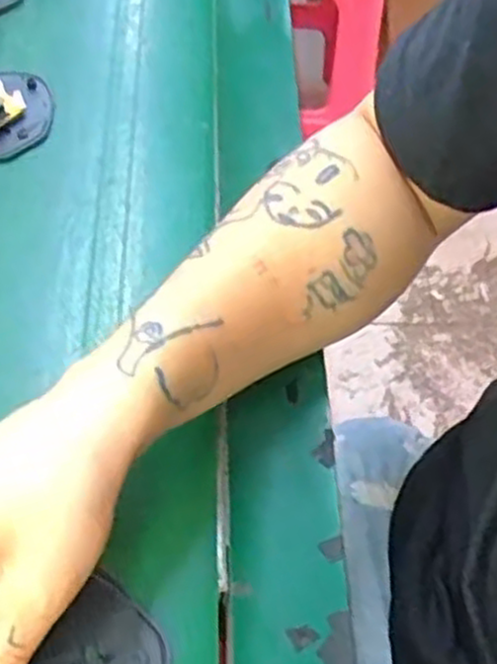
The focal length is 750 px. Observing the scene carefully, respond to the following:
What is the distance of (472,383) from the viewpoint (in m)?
1.323

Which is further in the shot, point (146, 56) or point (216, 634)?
point (146, 56)

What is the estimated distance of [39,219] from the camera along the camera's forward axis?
44.3 centimetres

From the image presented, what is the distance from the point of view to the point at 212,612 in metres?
0.319

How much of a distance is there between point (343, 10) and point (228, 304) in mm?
1131

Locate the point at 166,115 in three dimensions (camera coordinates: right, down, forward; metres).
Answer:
(-0.053, -0.138, 0.496)

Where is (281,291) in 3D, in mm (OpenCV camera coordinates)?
(14, -17, 333)

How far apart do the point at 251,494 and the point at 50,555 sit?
11.9cm

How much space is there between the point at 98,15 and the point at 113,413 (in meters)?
0.393

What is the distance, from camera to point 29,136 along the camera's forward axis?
0.479 metres

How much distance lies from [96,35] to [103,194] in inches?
6.19

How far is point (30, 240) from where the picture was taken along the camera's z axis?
434 millimetres

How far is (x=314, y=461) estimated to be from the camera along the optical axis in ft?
1.164

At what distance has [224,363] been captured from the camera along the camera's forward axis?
31.8 cm

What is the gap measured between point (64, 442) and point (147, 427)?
0.031 meters

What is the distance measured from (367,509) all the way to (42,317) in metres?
0.249

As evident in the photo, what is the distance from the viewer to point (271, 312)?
0.329 m

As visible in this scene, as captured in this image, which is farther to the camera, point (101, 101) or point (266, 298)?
point (101, 101)

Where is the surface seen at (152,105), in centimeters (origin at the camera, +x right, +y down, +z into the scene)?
(-6.3, -14.5, 49.9)

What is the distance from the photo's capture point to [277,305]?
33.1 cm

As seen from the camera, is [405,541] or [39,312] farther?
[405,541]

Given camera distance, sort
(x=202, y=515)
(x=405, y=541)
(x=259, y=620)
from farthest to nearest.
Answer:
(x=405, y=541) → (x=202, y=515) → (x=259, y=620)

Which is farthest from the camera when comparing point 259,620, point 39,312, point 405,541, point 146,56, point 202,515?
point 146,56
